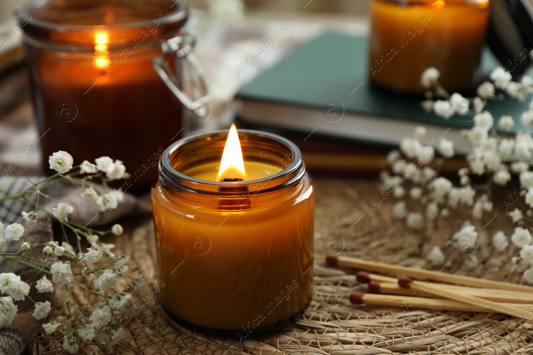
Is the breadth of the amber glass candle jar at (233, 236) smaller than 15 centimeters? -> Yes
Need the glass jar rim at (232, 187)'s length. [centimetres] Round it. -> 6 centimeters
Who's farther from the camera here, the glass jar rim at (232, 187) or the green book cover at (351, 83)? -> The green book cover
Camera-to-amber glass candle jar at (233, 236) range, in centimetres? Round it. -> 34 centimeters
